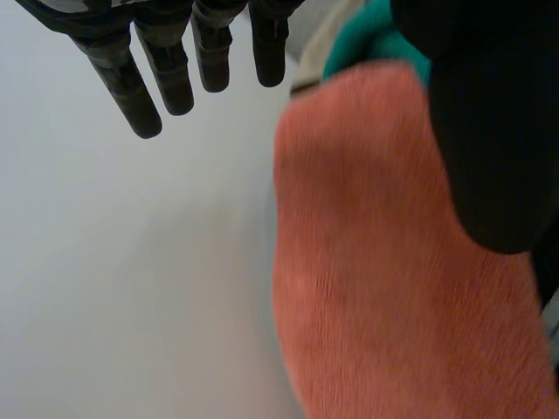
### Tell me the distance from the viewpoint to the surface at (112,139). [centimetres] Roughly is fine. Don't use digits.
forty-one centimetres

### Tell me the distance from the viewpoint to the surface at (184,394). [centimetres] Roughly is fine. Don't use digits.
thirty-two centimetres

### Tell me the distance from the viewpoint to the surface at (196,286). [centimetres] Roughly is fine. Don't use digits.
thirty-six centimetres

